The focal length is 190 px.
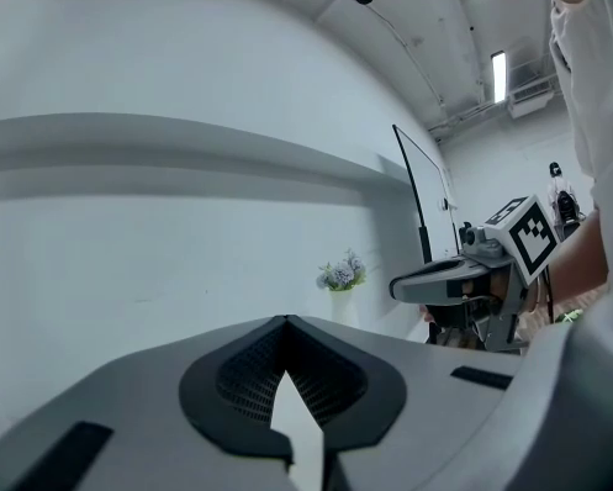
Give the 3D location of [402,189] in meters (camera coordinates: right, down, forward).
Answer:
(0.862, -0.476, 1.529)

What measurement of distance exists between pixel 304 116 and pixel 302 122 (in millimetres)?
43

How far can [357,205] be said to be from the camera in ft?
3.585

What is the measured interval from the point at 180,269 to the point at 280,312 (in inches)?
14.69

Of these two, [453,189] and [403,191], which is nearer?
[403,191]

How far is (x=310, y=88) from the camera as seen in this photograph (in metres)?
0.717

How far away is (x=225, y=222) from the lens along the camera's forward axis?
565 mm

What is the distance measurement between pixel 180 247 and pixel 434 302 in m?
0.578

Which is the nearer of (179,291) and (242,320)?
(179,291)

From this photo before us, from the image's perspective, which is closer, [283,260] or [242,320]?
[242,320]

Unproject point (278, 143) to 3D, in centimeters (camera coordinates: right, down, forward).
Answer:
(-9.3, -34.9, 57.4)

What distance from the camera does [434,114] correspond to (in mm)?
2884

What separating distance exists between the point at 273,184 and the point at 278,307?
476 mm

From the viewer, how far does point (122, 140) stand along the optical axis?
0.330m

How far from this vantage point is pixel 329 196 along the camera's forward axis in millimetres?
932

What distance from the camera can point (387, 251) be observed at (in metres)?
1.275

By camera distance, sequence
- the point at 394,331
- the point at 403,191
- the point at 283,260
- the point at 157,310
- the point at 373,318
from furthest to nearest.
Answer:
the point at 403,191 → the point at 394,331 → the point at 373,318 → the point at 283,260 → the point at 157,310

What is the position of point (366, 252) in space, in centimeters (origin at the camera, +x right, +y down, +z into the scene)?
(35.6, 4.4, 109.2)

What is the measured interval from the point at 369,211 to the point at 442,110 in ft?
12.280

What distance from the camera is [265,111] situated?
1.711ft

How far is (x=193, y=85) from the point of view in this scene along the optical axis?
35.8 centimetres

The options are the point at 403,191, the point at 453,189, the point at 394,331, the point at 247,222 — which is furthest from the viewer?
the point at 453,189

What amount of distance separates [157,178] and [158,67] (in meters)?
0.342
